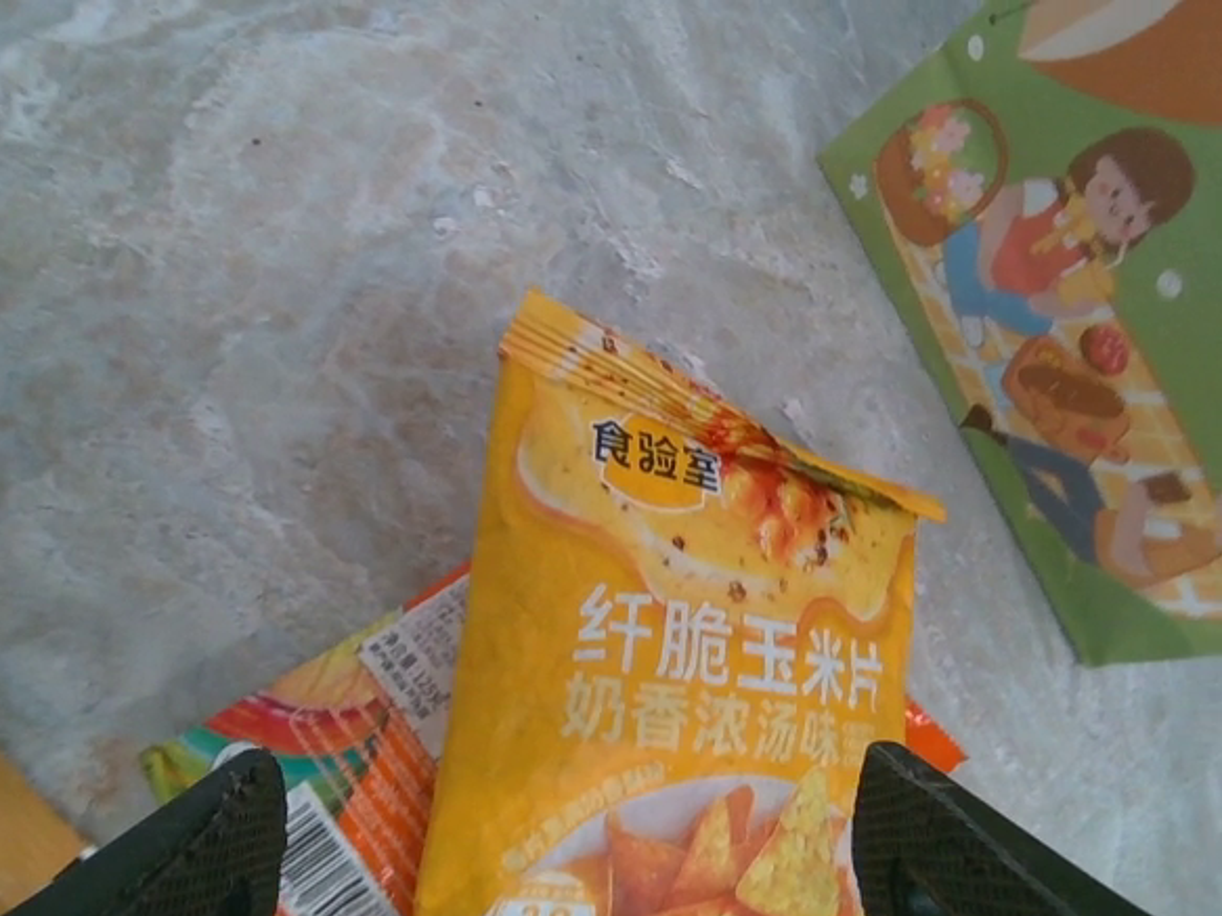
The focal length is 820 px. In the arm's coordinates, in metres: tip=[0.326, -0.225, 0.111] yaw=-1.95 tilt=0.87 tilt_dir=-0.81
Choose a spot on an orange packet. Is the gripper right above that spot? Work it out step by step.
Orange packet: pixel (342, 778)
Where the gripper would land: (398, 773)
Error right in the picture ≈ -0.010 m
Error up in the picture ≈ -0.001 m
Picture right, in the arm's axes = (cos(yaw), sin(yaw)) = (cos(-1.95), sin(-1.95)) = (-0.370, -0.929)
Picture up, in the arm's axes = (-sin(yaw), cos(yaw)) = (0.929, -0.370)
Move = error right × picture right + error up × picture up = -0.010 × (-0.370, -0.929) + (-0.001) × (0.929, -0.370) = (0.003, 0.010) m
New position = tip + move = (0.326, -0.225) + (0.003, 0.010) = (0.329, -0.215) m
Length of the move = √(0.003² + 0.010²) = 0.010 m
Lined up (within 0.02 m)? 0.010 < 0.02, so yes
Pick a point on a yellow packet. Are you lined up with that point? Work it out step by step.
Yellow packet: pixel (688, 671)
Where the gripper would land: (398, 773)
Error right in the picture ≈ 0.052 m
Error up in the picture ≈ 0.020 m
Picture right, in the arm's axes = (cos(yaw), sin(yaw)) = (cos(-1.95), sin(-1.95)) = (-0.370, -0.929)
Picture up, in the arm's axes = (-sin(yaw), cos(yaw)) = (0.929, -0.370)
Move = error right × picture right + error up × picture up = 0.052 × (-0.370, -0.929) + 0.020 × (0.929, -0.370) = (-0.001, -0.056) m
New position = tip + move = (0.326, -0.225) + (-0.001, -0.056) = (0.325, -0.281) m
Length of the move = √((-0.001)² + (-0.056)²) = 0.056 m
Lined up (within 0.02 m)? 0.056 ≥ 0.02, so no
